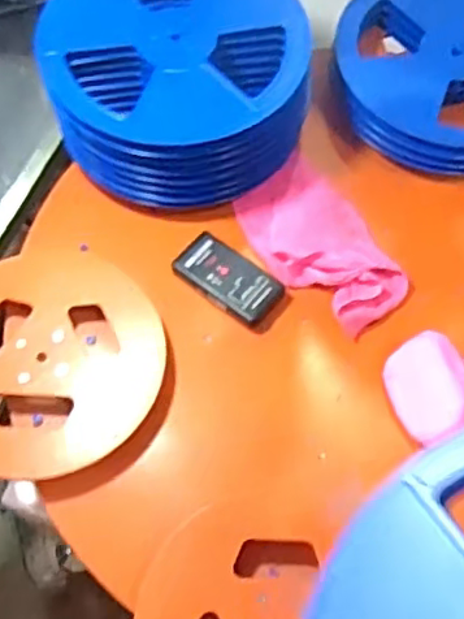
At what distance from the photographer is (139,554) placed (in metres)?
0.761

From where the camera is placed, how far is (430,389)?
78.8 centimetres

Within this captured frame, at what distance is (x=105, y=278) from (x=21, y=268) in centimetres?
10.4

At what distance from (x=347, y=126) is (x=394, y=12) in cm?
16.2

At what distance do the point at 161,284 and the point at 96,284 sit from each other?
0.078 meters

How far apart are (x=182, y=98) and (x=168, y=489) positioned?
442 millimetres

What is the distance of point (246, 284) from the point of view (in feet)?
2.891

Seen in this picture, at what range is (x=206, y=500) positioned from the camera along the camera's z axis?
2.578 ft

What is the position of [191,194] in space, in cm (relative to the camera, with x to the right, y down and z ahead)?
(-5.0, -14.5, 93.9)

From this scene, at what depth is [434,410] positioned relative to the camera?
2.585 ft

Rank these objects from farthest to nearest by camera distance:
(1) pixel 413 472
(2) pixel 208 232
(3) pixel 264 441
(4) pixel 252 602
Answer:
(2) pixel 208 232, (3) pixel 264 441, (4) pixel 252 602, (1) pixel 413 472

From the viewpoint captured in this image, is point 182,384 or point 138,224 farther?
point 138,224

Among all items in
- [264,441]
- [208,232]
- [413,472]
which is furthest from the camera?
[208,232]

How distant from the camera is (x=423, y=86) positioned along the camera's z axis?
37.21 inches

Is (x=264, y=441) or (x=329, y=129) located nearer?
(x=264, y=441)

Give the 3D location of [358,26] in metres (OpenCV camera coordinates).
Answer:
(0.168, -0.375, 0.983)

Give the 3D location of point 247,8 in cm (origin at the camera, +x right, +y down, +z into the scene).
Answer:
(1.9, -36.2, 90.0)

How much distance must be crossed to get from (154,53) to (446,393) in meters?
0.514

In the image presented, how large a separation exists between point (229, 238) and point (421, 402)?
1.010ft

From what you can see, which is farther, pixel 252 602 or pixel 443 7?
pixel 443 7

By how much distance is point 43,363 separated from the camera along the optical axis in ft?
2.755

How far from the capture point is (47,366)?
0.840 meters

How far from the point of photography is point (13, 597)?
122.8 centimetres
